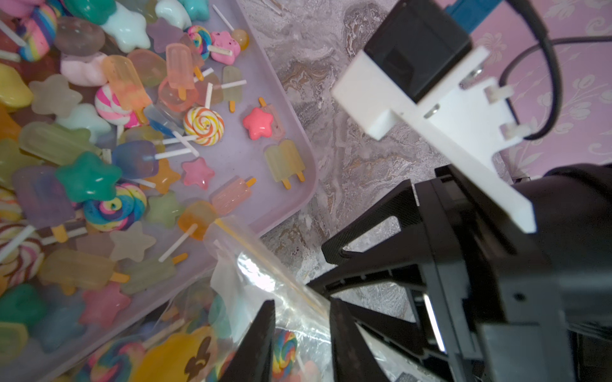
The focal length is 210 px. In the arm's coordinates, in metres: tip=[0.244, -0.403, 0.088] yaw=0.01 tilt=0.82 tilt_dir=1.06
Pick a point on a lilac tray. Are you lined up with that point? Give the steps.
Lilac tray: pixel (234, 157)
Going straight down, the gripper lands at: (257, 281)
Gap right in the image ~ -0.022 m
Gap up in the image ~ 0.086 m
Image right, in the arm's axes = (cos(yaw), sin(yaw)) = (cos(0.01), sin(0.01)) = (1.000, 0.010)
Image up, in the arm's axes = (-sin(yaw), cos(yaw)) = (-0.010, 1.000)
Move = gap right * image right + gap up * image up = -0.022 * (1.000, 0.010) + 0.086 * (-0.010, 1.000) = (-0.023, 0.086) m
New position = tip + move = (0.244, -0.403) + (-0.023, 0.086) = (0.221, -0.317) m
Distance to move = sqrt((-0.023)**2 + 0.086**2) = 0.089 m
Lined up (within 0.02 m)? 0.089 >= 0.02, so no
